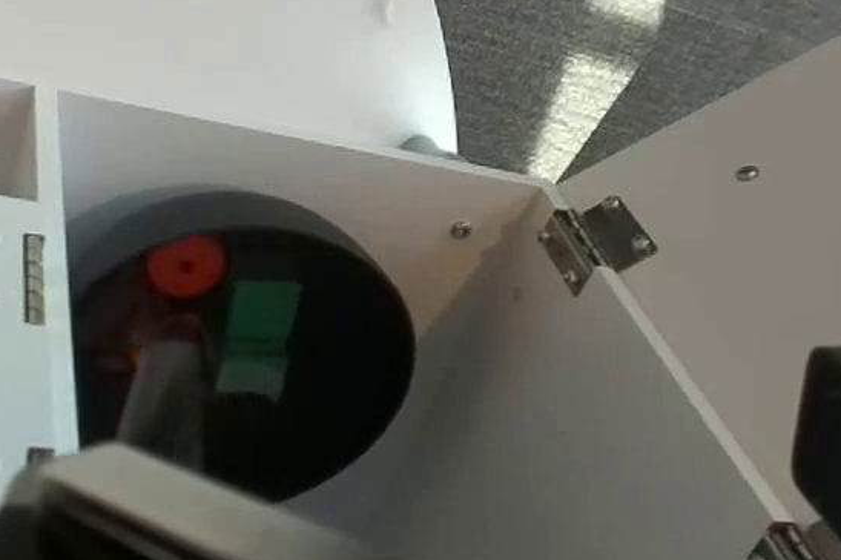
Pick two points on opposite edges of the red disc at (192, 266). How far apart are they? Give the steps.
Real size ≈ 3.7 cm
Opposite edges: (149, 281), (227, 256)
Apparent size = √((227 - 149)² + (281 - 256)²) = 82 px
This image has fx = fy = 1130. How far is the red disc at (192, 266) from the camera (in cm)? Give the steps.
Depth = focal length · real size / apparent size = 1130 · 3.7 / 82 = 51.0 cm
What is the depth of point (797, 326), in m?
0.44
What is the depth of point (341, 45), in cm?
55.9
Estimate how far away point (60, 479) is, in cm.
11.6
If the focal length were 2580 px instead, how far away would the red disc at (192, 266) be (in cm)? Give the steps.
Depth = focal length · real size / apparent size = 2580 · 3.7 / 82 = 116.4 cm
